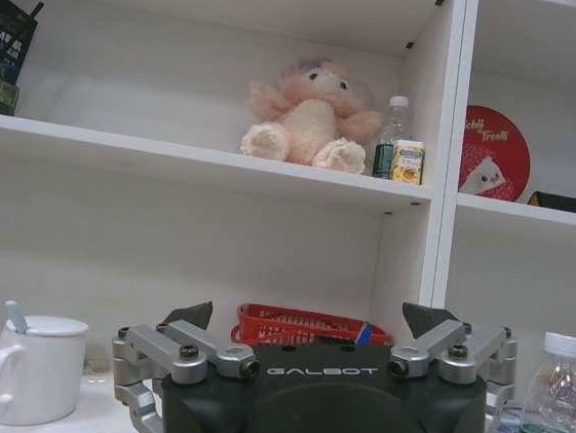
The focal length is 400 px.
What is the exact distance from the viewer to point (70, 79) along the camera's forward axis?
807mm

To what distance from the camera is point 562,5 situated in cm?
62.9

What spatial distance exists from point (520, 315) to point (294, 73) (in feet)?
2.188

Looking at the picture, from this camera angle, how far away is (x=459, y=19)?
2.015 ft

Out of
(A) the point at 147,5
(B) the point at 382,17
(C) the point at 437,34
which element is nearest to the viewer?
(C) the point at 437,34

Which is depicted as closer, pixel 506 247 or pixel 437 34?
pixel 437 34

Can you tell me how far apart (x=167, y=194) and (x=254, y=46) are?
35.4 centimetres

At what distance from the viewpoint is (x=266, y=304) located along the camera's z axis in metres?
0.787

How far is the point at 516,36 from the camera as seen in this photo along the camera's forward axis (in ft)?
2.352

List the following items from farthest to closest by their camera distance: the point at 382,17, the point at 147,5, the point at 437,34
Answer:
the point at 147,5, the point at 382,17, the point at 437,34

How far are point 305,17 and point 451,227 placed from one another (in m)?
0.483

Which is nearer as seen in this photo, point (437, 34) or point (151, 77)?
point (437, 34)

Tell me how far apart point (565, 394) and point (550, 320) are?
0.537 m

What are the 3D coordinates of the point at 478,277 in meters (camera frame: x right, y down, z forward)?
(0.392, 0.125, 0.823)

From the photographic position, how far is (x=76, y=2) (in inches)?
32.28

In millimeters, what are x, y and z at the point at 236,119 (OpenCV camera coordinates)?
(-104, -196, 819)

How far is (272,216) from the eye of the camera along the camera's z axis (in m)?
0.804

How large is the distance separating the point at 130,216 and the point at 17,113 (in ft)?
1.003

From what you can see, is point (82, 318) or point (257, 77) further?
point (257, 77)

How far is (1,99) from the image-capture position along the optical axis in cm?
67.5

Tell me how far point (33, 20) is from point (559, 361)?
101.8 centimetres

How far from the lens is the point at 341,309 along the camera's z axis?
2.612 ft

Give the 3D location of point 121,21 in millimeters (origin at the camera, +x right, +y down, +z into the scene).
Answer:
(-341, -401, 823)
